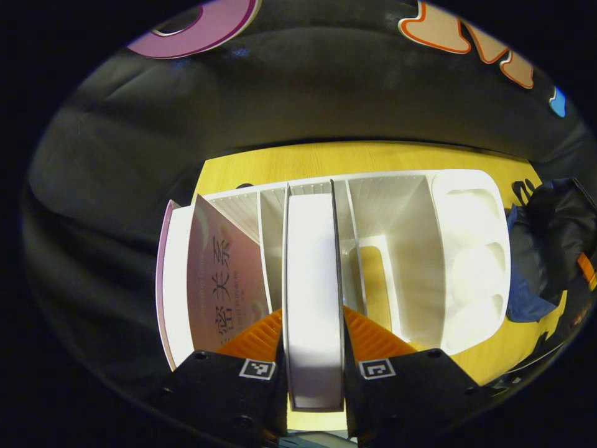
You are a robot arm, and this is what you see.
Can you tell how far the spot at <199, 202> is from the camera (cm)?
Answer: 13.9 cm
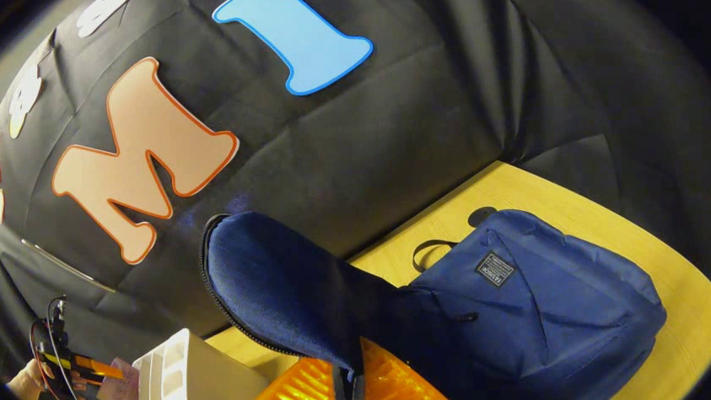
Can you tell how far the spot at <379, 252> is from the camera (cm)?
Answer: 53.7 cm
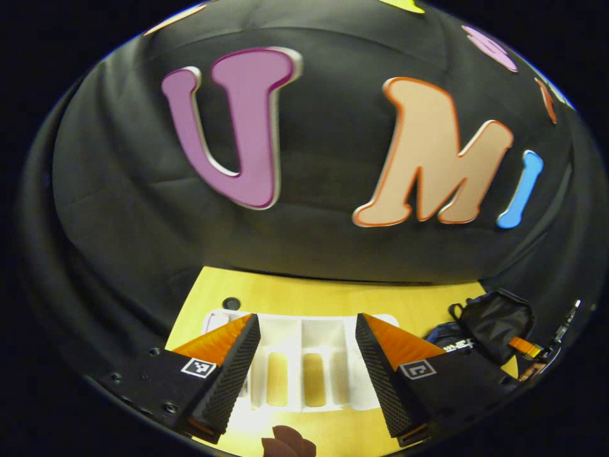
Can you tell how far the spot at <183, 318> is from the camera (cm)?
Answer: 44.7 cm
